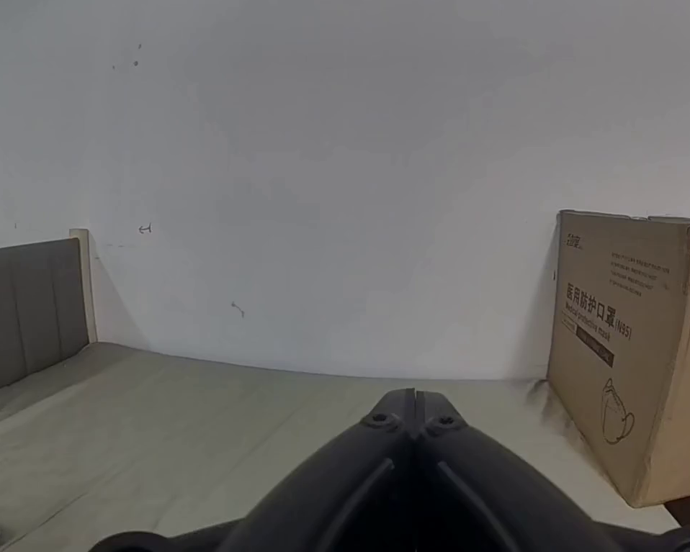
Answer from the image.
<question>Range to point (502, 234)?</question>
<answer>105.2 centimeters.</answer>
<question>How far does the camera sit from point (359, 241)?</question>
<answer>112.1 centimeters.</answer>
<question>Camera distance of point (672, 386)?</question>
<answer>47.0 centimeters.</answer>
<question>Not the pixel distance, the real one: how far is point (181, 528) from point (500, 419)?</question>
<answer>71.3 centimeters.</answer>
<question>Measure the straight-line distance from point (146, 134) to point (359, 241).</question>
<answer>76.6 centimeters.</answer>
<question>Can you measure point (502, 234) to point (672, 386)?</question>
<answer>65.5 centimeters.</answer>
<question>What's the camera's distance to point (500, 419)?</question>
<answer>88.9 centimeters.</answer>
